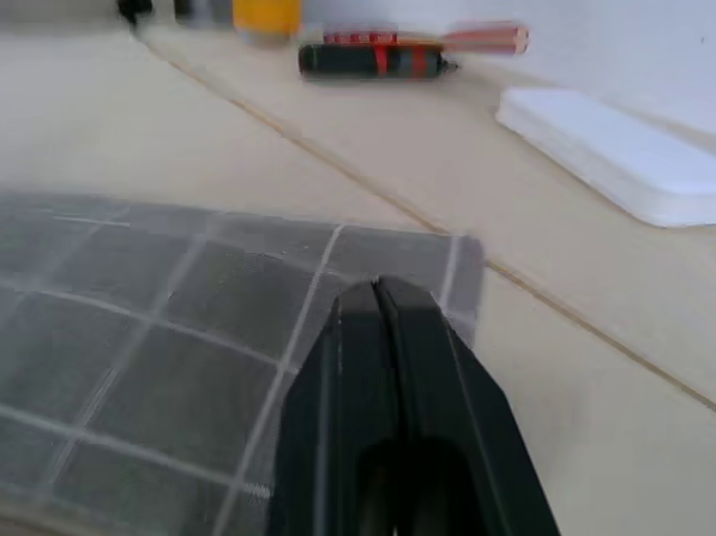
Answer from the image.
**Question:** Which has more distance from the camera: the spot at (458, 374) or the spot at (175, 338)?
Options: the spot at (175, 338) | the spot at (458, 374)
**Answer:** the spot at (175, 338)

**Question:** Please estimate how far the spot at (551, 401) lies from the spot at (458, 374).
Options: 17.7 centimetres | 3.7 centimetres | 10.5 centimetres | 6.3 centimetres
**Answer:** 10.5 centimetres

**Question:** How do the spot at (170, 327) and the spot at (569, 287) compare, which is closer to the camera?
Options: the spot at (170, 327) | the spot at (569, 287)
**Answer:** the spot at (170, 327)

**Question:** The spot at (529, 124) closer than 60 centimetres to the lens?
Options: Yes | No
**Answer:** Yes

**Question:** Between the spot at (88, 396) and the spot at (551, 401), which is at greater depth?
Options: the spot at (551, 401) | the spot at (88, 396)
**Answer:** the spot at (551, 401)

